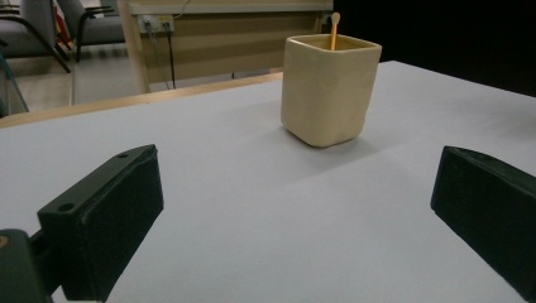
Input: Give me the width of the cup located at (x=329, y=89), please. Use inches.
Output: 3.9 inches.
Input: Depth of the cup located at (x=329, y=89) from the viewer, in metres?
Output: 0.279 metres.
